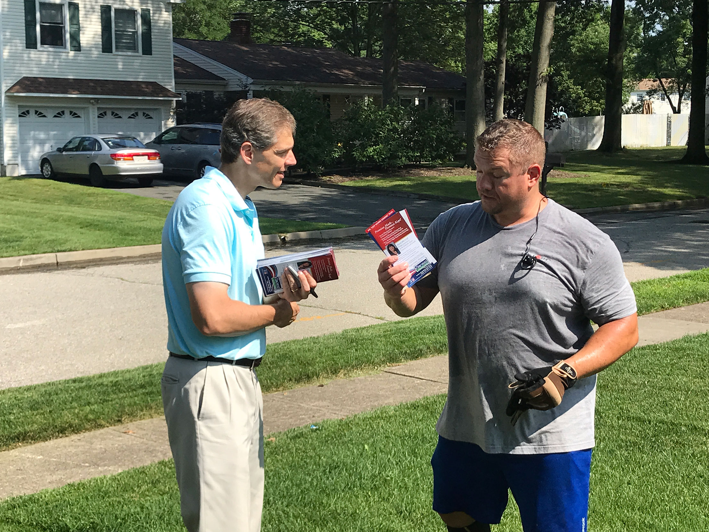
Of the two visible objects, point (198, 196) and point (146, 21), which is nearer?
point (198, 196)

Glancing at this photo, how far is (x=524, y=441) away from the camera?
3102mm

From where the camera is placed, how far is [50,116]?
3059cm

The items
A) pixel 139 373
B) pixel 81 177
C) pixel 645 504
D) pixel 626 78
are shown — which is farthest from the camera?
pixel 626 78

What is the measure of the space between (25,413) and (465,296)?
3.98 m

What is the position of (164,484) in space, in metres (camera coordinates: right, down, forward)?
(-1.04, 1.20, 4.84)

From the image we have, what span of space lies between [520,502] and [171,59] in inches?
1280

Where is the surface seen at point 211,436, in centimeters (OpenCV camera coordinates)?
(-47, 57, 293)

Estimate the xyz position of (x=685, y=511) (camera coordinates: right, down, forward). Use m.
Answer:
(1.67, 1.24, 4.49)

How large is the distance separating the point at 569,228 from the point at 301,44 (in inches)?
2374

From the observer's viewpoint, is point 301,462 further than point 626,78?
No

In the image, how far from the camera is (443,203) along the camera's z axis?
899 inches

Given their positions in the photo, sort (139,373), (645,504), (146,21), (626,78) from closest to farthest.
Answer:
(645,504) < (139,373) < (146,21) < (626,78)

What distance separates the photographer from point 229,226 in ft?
9.69

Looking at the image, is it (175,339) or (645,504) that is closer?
(175,339)

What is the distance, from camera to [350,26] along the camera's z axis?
60248 millimetres

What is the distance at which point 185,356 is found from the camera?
9.91ft

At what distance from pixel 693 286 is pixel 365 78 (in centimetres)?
3286

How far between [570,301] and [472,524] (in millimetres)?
954

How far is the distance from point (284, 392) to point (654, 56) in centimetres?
6135

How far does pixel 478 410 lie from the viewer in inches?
126

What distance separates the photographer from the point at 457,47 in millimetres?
59889

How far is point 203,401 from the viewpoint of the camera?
294cm
